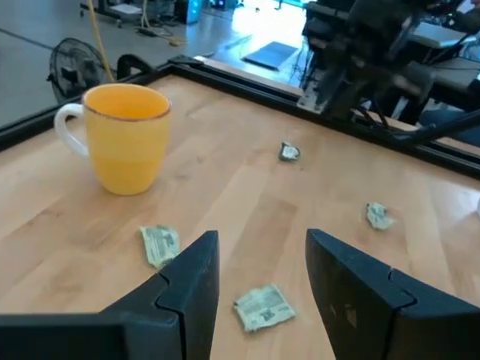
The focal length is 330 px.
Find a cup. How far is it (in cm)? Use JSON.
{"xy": [120, 141], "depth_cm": 31.0}
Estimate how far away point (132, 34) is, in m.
3.93
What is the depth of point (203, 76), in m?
0.69
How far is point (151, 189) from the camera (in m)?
0.39
